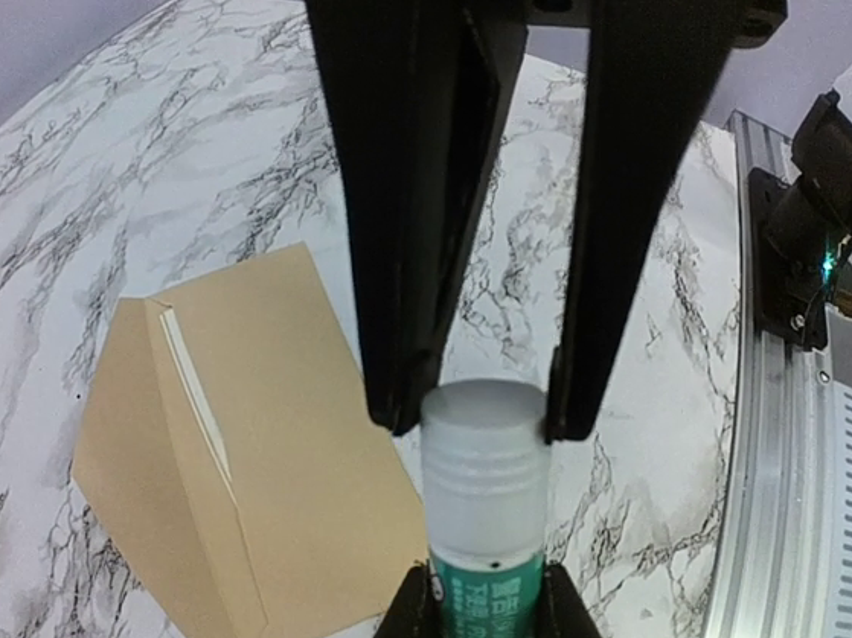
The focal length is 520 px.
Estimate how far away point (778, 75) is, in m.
0.464
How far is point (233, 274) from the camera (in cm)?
29.2
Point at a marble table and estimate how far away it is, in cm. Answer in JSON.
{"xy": [169, 143], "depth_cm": 34.8}
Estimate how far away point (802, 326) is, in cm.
33.9
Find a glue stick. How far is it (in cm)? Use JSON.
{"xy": [477, 608], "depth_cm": 7.1}
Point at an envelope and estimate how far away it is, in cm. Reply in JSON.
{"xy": [246, 463], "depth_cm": 23.5}
